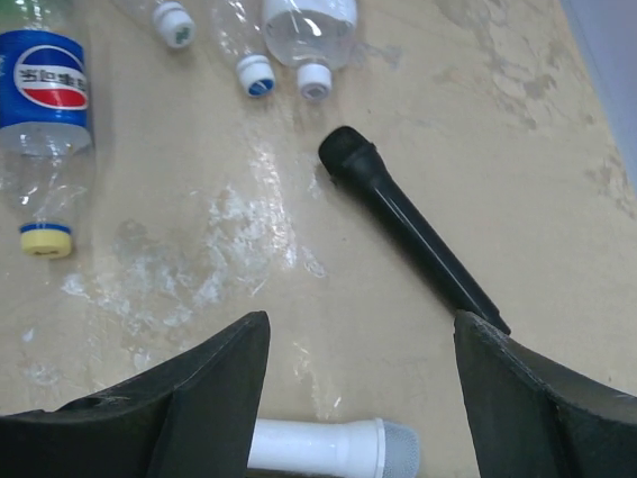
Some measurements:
- If you stuck a marker halfway between the black microphone and the white cap @ <172, 20>, which side of the marker would the white cap @ <172, 20> be on, right or left?
- left
- Would light from a torch held at the white cap @ <172, 20> have to travel right or left across the picture to reach the black microphone?
- right
